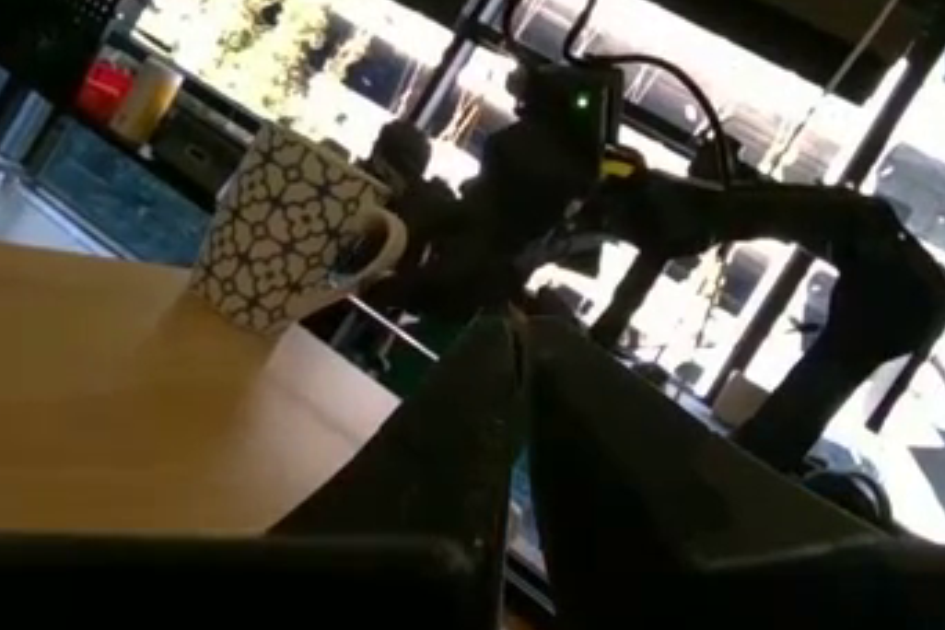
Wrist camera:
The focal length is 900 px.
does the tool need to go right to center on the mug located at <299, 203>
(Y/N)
N.
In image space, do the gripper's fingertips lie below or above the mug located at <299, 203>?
Below.
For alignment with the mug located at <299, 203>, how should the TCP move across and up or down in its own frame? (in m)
0.081 meters to the left / 0.115 meters down.
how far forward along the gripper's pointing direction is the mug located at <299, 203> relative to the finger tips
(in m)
Approximately 0.358 meters.
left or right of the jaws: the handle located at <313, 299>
Left.
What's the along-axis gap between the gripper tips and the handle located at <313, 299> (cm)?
Approximately 35.5 centimeters.
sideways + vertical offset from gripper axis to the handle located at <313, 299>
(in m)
0.076 meters to the left / 0.171 meters down.
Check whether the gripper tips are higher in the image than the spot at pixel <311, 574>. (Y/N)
Y.
